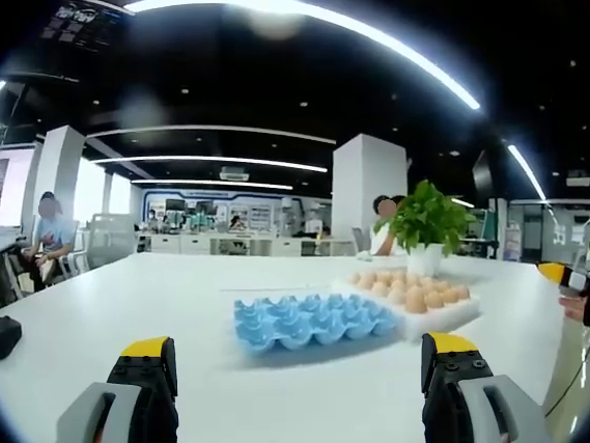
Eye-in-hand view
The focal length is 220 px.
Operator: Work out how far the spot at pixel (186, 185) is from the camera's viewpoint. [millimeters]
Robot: 5508 mm.
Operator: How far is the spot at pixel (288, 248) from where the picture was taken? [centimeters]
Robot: 290.7 cm from the camera.
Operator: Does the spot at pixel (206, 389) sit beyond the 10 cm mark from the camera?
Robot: Yes.
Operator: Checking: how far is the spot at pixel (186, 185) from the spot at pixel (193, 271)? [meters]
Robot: 5.661 m or so.
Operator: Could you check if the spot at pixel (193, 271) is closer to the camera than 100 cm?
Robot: Yes.
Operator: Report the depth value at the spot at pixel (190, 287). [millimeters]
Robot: It's about 483 mm away.
